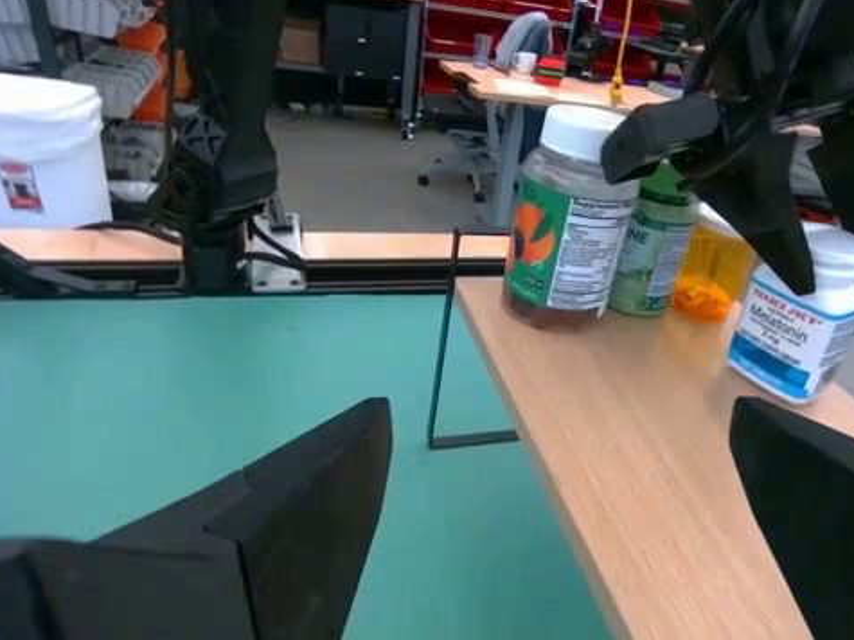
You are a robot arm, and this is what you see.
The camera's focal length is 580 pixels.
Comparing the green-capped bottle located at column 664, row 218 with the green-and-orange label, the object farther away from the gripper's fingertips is the green-capped bottle.
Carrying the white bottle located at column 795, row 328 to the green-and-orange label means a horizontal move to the left in the frame.
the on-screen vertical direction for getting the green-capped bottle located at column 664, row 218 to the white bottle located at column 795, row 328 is down
